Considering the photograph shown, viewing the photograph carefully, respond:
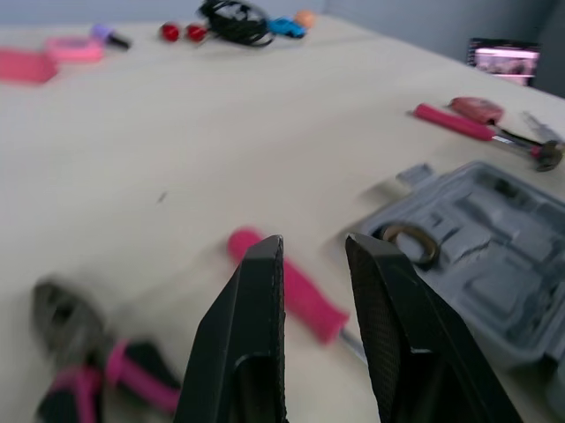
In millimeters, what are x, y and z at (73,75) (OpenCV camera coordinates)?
(-239, -158, 386)

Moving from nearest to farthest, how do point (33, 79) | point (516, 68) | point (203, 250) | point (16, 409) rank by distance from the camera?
point (16, 409)
point (203, 250)
point (33, 79)
point (516, 68)

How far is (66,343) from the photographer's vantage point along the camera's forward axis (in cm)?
14.9

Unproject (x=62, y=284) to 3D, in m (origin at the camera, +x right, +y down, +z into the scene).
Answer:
(-0.116, 0.036, 0.178)

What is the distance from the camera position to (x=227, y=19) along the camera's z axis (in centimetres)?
56.5

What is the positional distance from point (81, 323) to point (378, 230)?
0.607 ft

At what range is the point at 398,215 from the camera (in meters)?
0.252

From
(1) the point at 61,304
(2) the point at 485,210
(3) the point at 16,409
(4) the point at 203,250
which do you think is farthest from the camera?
(2) the point at 485,210

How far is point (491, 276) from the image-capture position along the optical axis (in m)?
0.229

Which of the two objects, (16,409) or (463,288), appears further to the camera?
(463,288)

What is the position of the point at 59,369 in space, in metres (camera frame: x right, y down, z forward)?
(-0.094, 0.065, 0.143)

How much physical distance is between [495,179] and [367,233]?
18.1 centimetres

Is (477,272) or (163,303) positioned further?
(477,272)

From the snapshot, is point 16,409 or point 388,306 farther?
point 16,409

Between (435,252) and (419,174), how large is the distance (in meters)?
0.088

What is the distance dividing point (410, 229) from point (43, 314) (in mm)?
221

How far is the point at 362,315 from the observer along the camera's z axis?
87 millimetres

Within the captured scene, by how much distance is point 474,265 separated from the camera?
0.234 m

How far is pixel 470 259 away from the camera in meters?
0.238

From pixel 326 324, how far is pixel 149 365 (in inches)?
3.36

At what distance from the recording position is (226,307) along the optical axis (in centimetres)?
7.0

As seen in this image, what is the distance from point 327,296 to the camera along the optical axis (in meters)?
0.197
